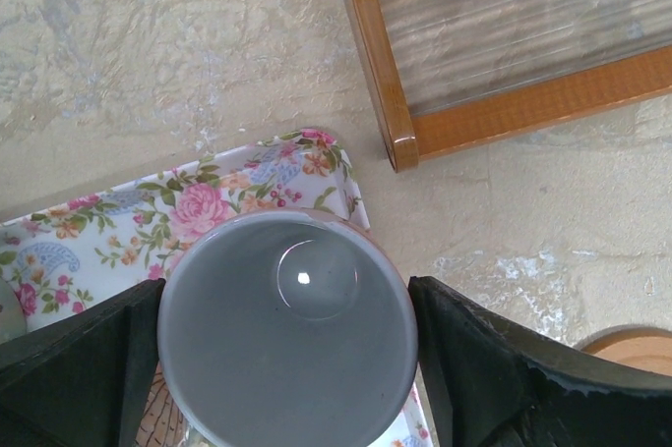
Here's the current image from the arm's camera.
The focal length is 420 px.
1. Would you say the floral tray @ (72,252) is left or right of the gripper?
Left
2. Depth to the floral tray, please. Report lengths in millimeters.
245 millimetres
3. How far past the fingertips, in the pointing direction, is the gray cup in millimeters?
11 millimetres
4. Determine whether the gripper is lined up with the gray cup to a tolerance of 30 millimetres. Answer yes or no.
No
